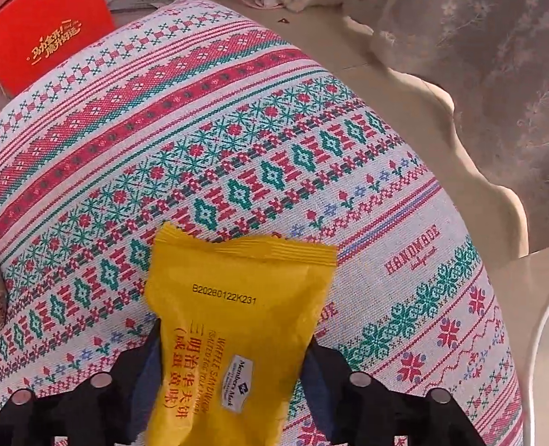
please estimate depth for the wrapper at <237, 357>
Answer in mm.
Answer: About 99mm.
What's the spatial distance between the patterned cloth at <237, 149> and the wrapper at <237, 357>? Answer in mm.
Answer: About 96mm.
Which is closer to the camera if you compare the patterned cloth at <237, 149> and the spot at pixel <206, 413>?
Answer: The spot at pixel <206, 413>.
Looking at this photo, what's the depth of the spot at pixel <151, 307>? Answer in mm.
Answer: About 103mm.
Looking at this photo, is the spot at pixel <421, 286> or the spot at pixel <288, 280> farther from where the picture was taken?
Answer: The spot at pixel <421, 286>.
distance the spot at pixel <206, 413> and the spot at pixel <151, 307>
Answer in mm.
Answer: About 50mm.
